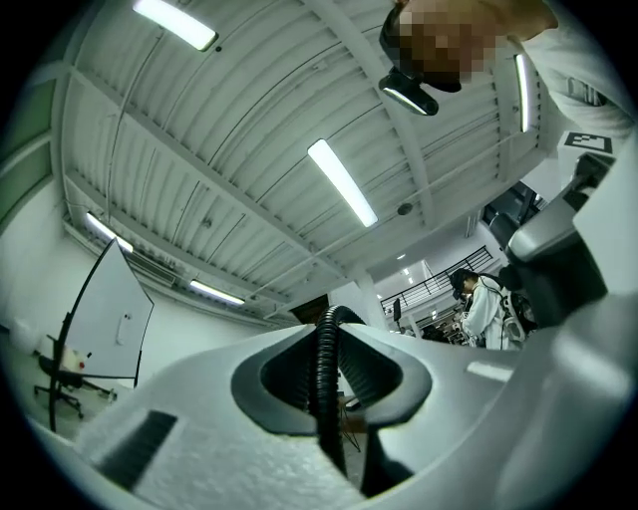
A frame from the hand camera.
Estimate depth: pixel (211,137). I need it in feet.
4 feet.
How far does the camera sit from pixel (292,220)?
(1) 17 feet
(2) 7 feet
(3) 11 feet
2
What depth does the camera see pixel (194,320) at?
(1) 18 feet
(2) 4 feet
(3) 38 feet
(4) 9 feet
4
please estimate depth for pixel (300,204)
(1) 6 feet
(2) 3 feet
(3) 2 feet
1
